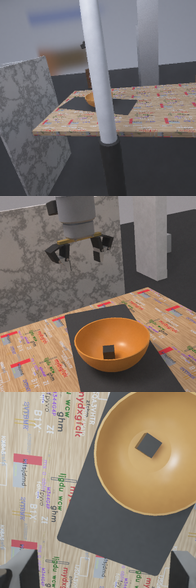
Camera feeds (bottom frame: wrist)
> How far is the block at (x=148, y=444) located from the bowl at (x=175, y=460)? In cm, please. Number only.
6.2
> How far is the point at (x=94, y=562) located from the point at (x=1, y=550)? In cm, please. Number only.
18.3
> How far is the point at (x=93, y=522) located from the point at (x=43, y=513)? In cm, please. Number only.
9.4
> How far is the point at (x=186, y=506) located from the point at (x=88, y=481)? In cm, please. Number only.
16.4
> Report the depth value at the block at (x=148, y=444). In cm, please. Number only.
32.0
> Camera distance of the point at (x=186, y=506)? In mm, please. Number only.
301
